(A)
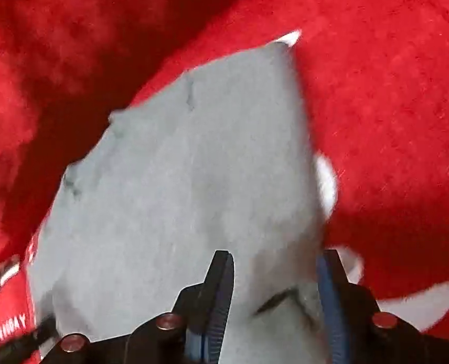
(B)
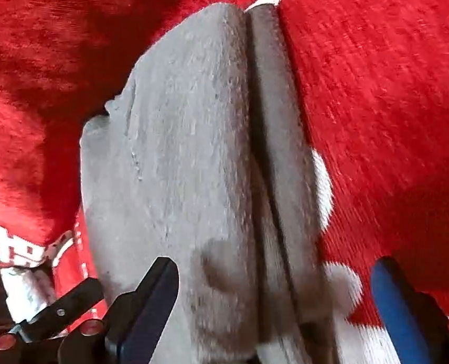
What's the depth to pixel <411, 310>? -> 75 mm
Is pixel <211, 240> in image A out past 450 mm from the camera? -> No
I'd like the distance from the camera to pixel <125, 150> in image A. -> 272 mm
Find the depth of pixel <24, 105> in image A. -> 258 mm
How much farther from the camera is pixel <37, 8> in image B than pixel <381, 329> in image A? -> 108 mm
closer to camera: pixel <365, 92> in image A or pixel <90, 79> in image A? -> Pixel <365, 92> in image A
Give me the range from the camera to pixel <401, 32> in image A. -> 138 mm
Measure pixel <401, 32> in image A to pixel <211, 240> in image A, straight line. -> 157 mm
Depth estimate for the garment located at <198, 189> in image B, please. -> 151 mm
